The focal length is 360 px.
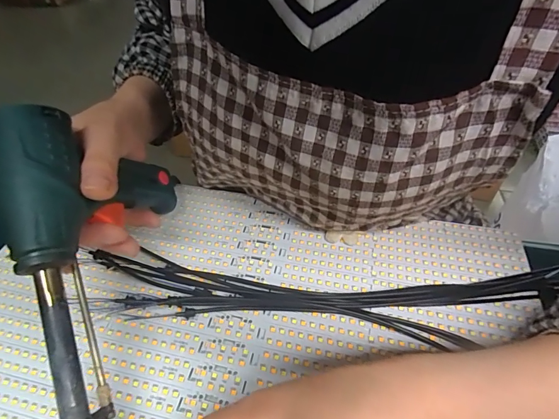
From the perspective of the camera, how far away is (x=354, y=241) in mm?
305

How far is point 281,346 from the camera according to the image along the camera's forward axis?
9.54 inches

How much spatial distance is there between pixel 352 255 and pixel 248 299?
0.311ft

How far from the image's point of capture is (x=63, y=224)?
18.6 centimetres

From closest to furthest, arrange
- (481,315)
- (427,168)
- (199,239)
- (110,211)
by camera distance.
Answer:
(427,168), (110,211), (481,315), (199,239)

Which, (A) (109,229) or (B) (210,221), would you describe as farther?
(B) (210,221)

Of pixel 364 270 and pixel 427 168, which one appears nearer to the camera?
pixel 427 168

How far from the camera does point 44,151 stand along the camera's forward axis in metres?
0.182

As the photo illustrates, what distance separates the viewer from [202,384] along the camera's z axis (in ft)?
0.741

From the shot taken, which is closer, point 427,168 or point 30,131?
point 30,131

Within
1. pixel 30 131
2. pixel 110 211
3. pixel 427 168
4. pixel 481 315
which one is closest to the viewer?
pixel 30 131

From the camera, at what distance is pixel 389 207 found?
236mm

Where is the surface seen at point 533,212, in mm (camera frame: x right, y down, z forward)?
(369, 5, 538)

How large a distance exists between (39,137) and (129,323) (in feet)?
0.453

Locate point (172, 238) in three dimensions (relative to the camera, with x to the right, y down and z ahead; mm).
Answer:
(-92, 25, 307)

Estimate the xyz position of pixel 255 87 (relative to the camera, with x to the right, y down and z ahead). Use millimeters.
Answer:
(-15, -73, 213)

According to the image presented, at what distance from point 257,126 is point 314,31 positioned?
0.068 m

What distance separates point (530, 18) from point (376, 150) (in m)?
0.086

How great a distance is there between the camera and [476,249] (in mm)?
300

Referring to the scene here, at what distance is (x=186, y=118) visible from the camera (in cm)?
27.0

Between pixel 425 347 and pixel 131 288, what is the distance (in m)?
0.215

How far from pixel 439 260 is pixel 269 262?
136mm

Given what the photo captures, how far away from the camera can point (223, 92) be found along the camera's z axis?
232mm
